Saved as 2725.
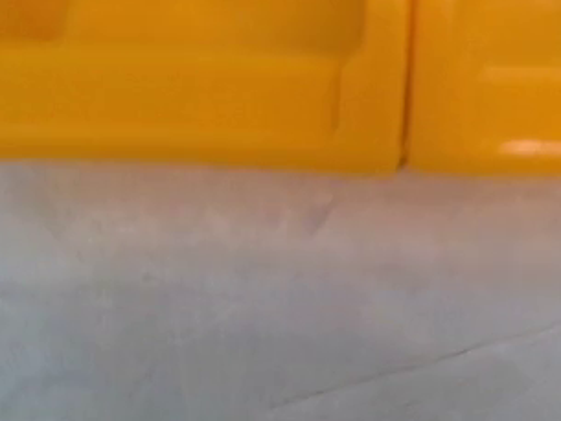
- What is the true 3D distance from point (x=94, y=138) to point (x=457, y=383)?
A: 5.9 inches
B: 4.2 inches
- B: 4.2 inches
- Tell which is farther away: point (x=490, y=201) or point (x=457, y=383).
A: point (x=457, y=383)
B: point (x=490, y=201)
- B: point (x=490, y=201)
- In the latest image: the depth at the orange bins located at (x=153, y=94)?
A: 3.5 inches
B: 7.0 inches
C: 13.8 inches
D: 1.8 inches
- B: 7.0 inches
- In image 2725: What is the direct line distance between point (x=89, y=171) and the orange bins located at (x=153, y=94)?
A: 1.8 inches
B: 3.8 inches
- A: 1.8 inches
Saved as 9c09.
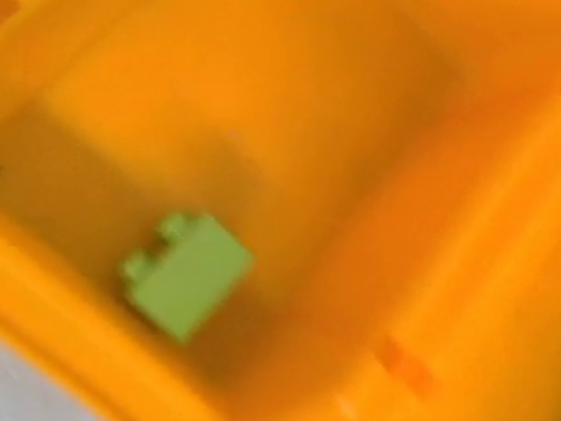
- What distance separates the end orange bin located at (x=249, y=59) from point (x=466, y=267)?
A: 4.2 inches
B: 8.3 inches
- A: 4.2 inches
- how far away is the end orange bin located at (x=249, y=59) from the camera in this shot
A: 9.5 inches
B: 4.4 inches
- A: 9.5 inches
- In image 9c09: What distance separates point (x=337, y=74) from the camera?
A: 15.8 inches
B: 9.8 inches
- B: 9.8 inches
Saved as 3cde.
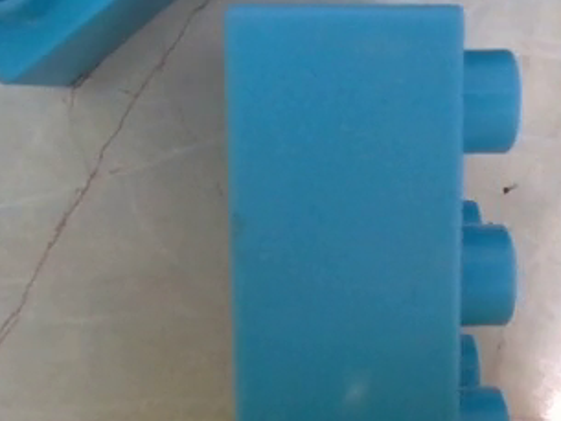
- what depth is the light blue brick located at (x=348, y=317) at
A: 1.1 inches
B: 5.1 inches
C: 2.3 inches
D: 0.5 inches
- C: 2.3 inches
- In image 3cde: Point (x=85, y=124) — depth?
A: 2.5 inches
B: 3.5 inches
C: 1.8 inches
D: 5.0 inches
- B: 3.5 inches
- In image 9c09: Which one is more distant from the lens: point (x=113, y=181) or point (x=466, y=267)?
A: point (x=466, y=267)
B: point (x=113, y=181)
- B: point (x=113, y=181)
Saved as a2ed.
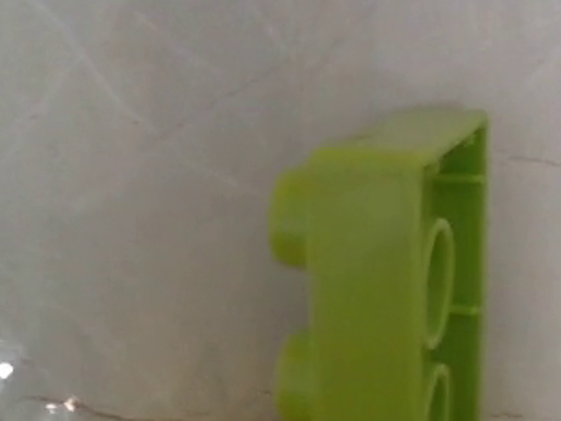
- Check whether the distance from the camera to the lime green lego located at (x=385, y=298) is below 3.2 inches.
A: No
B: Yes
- B: Yes
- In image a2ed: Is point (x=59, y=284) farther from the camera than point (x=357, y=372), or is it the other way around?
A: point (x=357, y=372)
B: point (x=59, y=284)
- B: point (x=59, y=284)
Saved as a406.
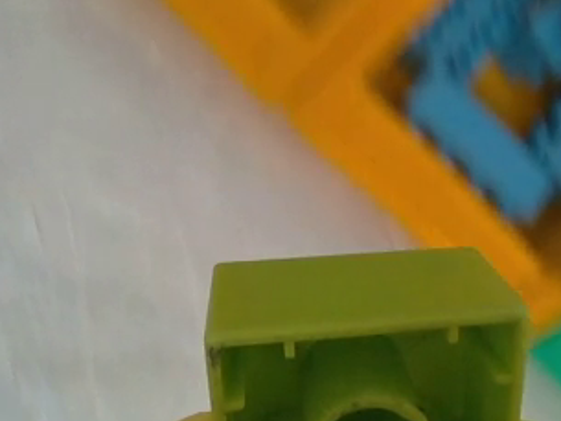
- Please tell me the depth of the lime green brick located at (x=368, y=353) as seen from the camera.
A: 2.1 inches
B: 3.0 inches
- B: 3.0 inches
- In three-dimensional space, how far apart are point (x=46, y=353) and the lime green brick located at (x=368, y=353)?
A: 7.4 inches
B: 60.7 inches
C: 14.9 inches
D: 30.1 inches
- A: 7.4 inches
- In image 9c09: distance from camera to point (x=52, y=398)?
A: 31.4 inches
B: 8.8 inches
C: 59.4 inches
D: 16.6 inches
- B: 8.8 inches
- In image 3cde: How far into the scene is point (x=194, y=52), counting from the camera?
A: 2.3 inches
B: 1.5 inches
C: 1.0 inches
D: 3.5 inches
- D: 3.5 inches
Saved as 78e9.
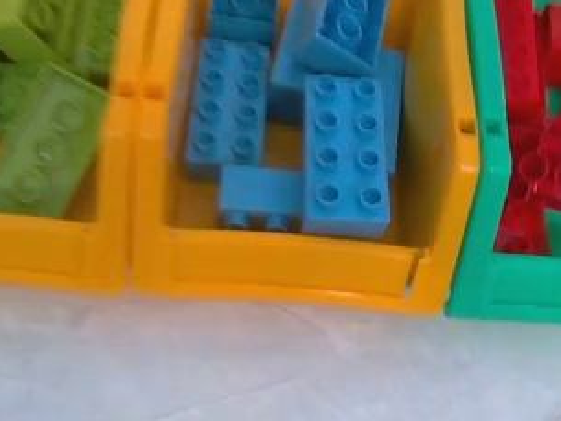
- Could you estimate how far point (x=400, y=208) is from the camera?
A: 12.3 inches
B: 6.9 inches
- A: 12.3 inches
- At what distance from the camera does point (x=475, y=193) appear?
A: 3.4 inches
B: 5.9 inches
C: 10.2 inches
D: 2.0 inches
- C: 10.2 inches
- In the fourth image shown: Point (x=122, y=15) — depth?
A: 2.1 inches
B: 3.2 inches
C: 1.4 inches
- B: 3.2 inches
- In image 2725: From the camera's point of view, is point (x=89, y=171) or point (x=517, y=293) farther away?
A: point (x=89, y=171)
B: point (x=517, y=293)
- A: point (x=89, y=171)
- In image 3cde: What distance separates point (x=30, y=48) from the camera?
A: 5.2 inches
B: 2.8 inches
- B: 2.8 inches
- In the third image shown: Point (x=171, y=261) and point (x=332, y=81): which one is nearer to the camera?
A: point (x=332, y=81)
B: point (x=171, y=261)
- A: point (x=332, y=81)
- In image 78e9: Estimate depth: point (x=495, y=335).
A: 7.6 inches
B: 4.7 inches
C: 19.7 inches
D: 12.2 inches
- D: 12.2 inches
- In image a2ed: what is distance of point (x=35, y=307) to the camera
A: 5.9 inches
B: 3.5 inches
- B: 3.5 inches
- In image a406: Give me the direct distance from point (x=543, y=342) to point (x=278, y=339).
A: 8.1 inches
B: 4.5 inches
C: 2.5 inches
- A: 8.1 inches
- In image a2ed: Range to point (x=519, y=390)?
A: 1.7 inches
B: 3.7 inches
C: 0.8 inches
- B: 3.7 inches
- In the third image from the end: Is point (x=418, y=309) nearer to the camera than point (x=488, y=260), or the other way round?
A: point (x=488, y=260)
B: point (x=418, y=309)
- B: point (x=418, y=309)
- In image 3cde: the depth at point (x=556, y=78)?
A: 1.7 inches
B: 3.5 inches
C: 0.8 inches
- B: 3.5 inches
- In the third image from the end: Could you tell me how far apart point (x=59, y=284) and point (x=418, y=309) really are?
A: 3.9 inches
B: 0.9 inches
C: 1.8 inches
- C: 1.8 inches
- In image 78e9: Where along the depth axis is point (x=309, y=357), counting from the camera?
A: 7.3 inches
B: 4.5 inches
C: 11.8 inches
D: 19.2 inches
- C: 11.8 inches
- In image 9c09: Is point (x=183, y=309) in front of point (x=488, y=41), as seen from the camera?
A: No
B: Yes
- B: Yes
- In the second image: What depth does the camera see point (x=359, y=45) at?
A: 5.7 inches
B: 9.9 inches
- B: 9.9 inches
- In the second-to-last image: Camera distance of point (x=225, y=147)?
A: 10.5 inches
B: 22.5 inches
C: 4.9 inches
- A: 10.5 inches
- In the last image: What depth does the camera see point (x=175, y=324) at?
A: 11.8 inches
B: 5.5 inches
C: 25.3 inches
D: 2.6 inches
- A: 11.8 inches
